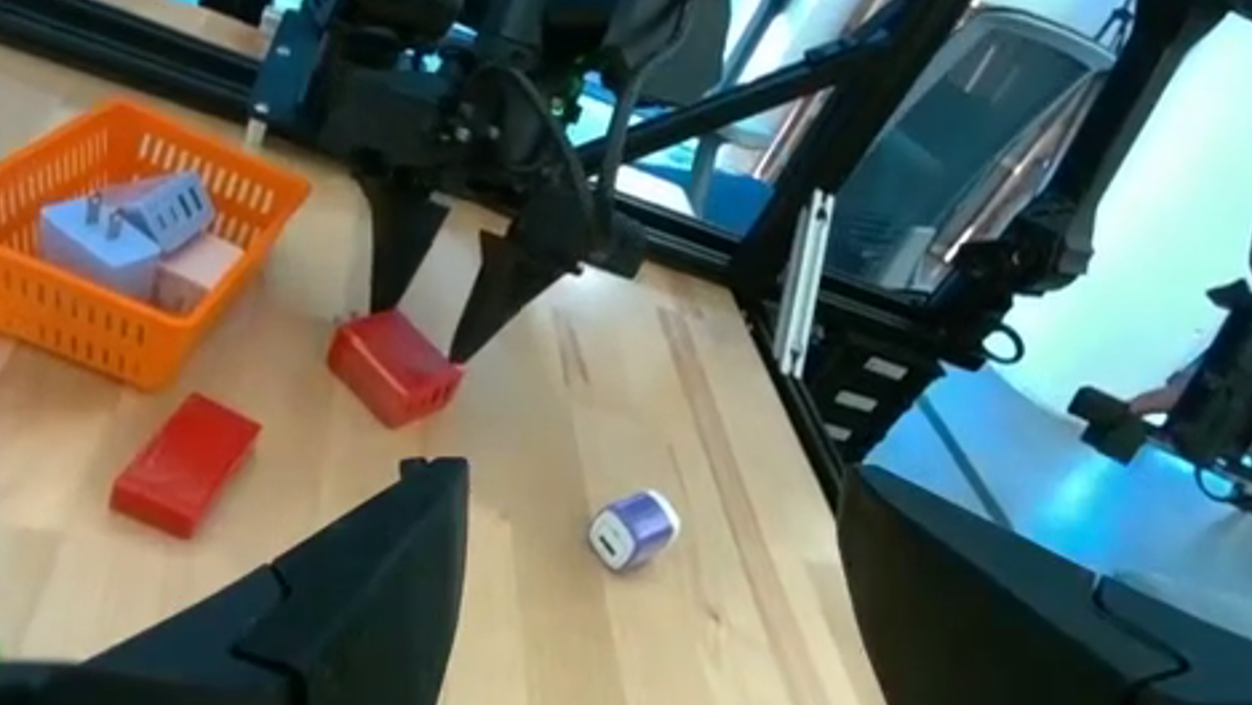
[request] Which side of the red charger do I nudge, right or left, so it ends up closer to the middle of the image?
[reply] left
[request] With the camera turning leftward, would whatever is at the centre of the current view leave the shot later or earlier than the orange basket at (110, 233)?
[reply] earlier
